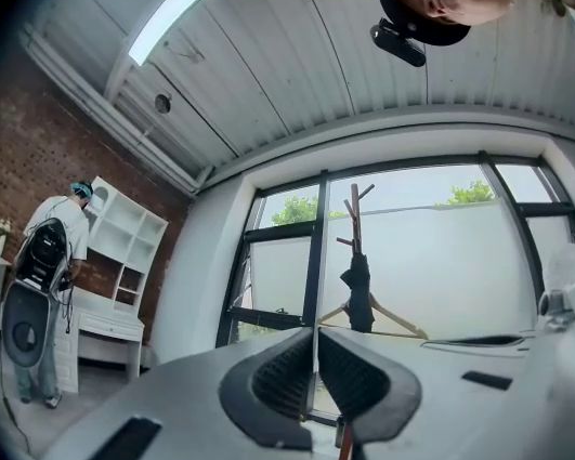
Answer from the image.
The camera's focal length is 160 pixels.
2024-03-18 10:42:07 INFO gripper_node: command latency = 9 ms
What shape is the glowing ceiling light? A long, narrow strip
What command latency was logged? 9 ms
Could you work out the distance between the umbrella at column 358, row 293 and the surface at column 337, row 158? Measured in 3D, the distance from the umbrella at column 358, row 293 to the surface at column 337, row 158 is 1.409 m.
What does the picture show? A wide-angle view from a gripper in a room with big windows, a wooden stand holding a dark folded item, and a person by a white desk with shelves.
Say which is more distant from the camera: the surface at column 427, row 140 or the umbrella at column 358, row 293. As for the surface at column 427, row 140 and the umbrella at column 358, row 293, the farther away is the surface at column 427, row 140.
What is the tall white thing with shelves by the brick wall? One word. Hutch
